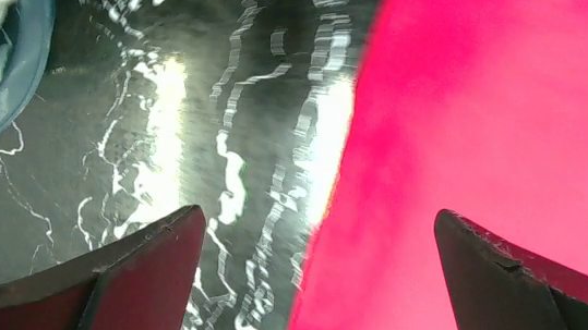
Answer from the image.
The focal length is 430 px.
the basket @ (27, 37) left or right of hand	Left
forward gap from the fingertips along the gripper's axis to the basket @ (27, 37)	73 millimetres
